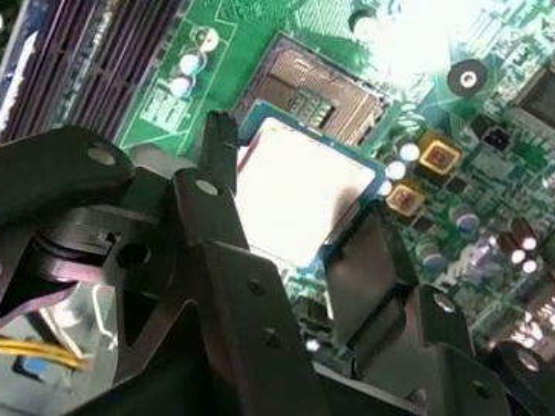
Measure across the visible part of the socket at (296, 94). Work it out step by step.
Real span ≈ 4.2 cm
Edge pixels: (255, 72), (367, 134)
Apparent span = √((367 − 255)² + (134 − 72)²) = 128 px
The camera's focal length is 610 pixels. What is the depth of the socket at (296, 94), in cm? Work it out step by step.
Distance = focal length × real span ÷ apparent span = 610 × 4.2 ÷ 128 = 20.0 cm
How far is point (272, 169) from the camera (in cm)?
14.4
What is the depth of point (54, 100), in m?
0.185
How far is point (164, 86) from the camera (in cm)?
19.0
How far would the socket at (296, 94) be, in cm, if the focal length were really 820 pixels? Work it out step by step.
Distance = focal length × real span ÷ apparent span = 820 × 4.2 ÷ 128 = 26.9 cm
